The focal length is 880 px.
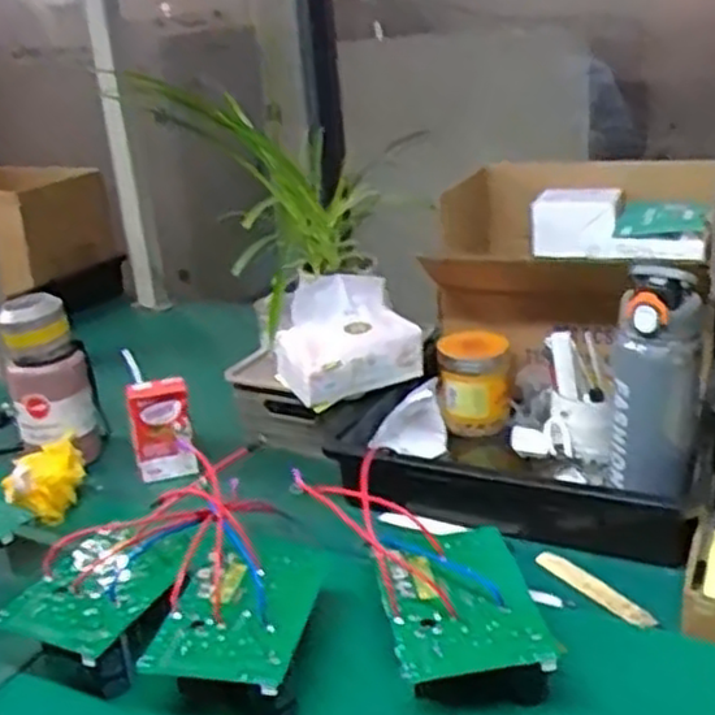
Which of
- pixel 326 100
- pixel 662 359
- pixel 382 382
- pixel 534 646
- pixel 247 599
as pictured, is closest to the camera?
pixel 534 646

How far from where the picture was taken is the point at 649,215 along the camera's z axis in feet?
3.624

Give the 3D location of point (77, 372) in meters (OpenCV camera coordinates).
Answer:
(-0.363, 0.019, 1.133)

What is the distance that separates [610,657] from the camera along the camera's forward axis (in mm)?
696

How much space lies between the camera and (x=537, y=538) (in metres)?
0.845

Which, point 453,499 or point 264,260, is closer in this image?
point 453,499

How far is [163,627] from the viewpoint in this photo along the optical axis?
698 mm

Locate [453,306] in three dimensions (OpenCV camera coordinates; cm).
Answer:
(12.8, -6.9, 117.3)

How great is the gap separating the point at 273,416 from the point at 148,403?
0.155 metres

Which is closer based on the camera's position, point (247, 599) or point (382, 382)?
point (247, 599)

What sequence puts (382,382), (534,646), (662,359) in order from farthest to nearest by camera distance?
(382,382) → (662,359) → (534,646)

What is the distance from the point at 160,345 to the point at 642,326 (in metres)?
0.893

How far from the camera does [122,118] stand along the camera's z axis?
1417 mm

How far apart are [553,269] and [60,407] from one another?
65.1cm

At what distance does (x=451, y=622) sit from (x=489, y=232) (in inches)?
29.37

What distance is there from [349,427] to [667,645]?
421 millimetres

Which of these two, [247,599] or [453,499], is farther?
[453,499]

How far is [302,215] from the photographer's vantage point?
1.064m

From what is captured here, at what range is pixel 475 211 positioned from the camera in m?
1.269

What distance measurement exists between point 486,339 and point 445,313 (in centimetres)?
13.1

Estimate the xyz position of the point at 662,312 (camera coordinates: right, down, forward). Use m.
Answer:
(0.260, -0.038, 0.753)

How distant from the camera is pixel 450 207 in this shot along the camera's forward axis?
1.254 metres

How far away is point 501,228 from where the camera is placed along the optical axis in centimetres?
130.0
